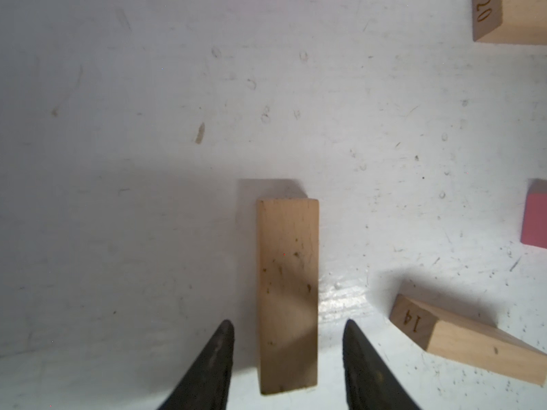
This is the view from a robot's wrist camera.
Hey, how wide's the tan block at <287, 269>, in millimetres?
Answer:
The tan block at <287, 269>: about 26mm.
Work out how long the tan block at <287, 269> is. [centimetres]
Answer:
It's 7.6cm long.
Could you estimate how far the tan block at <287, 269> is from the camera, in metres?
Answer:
The camera is 0.093m from the tan block at <287, 269>.
